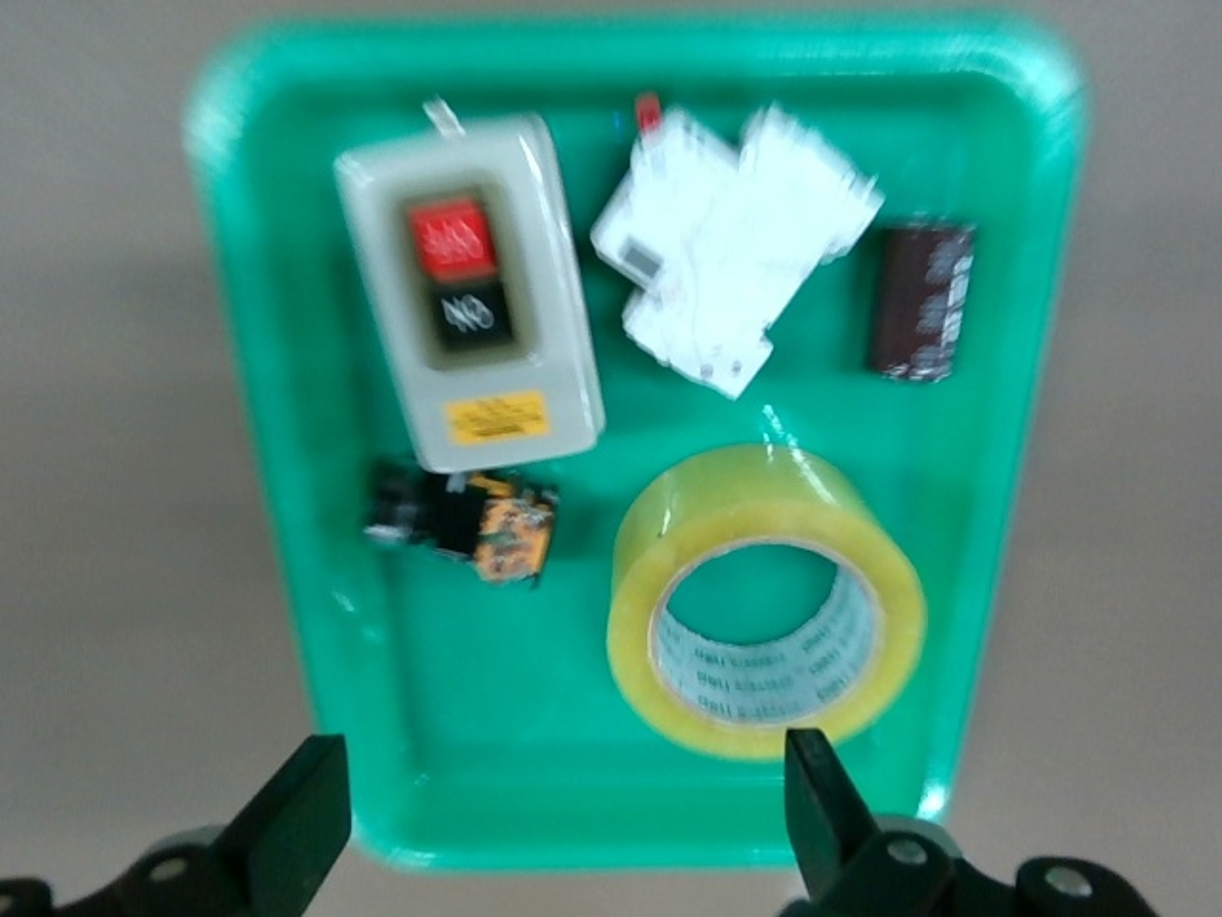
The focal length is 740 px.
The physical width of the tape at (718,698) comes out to 11 cm.
